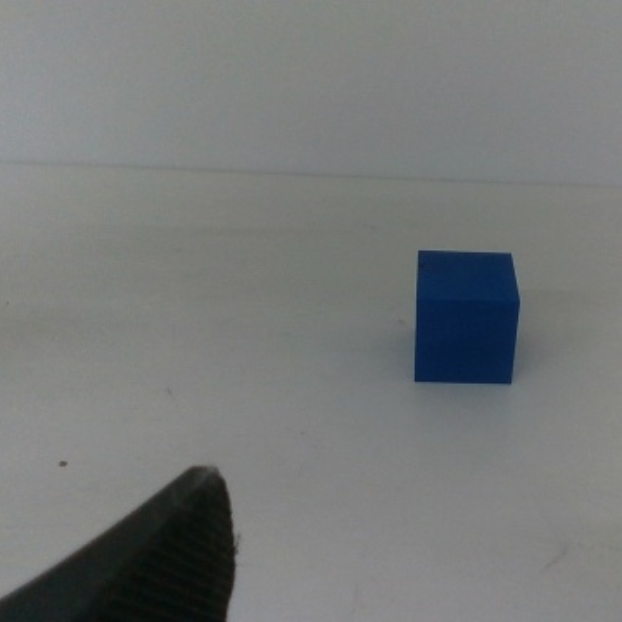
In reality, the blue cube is 5 centimetres wide.
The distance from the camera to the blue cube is 38 centimetres.
